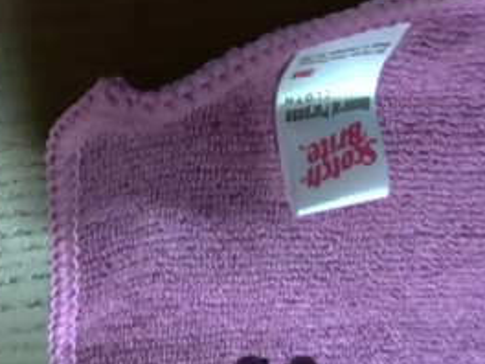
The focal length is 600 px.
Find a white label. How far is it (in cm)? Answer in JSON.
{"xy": [326, 100], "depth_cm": 11.0}
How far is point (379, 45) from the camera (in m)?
0.108
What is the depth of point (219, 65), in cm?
10.5
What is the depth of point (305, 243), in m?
0.123
